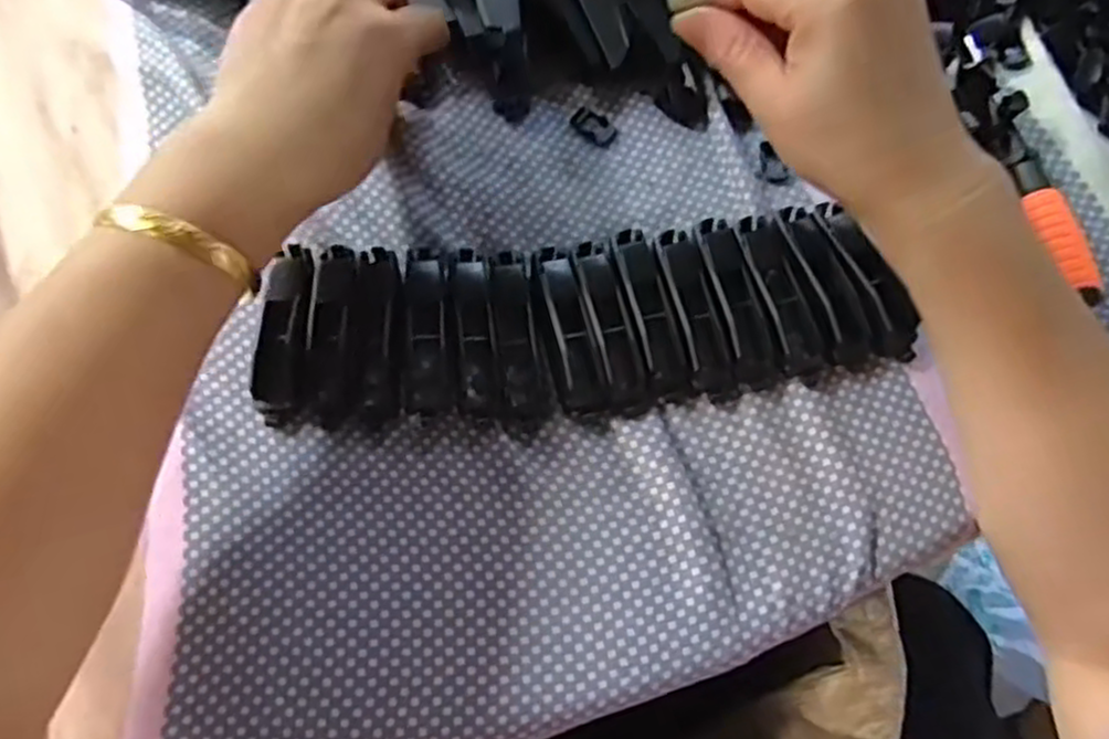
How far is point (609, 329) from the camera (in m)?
0.332
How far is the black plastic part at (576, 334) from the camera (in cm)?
33.6
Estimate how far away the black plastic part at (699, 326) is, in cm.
34.1
